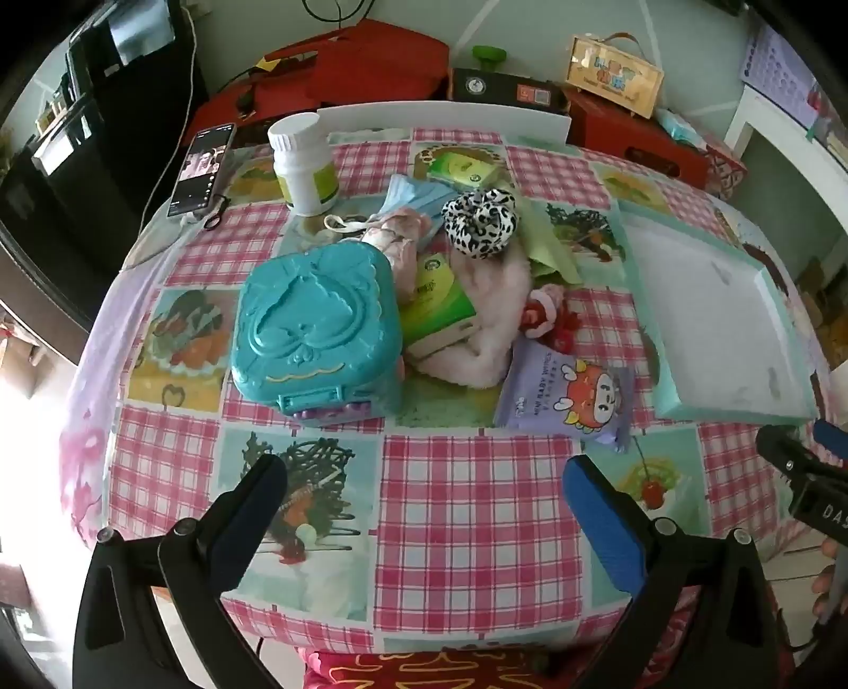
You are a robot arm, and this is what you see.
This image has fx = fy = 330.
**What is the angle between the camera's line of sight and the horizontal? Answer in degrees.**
Roughly 61°.

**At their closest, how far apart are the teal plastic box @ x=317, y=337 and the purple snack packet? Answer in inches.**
Roughly 2.2 in.

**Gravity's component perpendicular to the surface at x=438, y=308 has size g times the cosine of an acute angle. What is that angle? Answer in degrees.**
Roughly 12°.

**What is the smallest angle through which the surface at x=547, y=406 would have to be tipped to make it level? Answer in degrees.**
Roughly 16°.

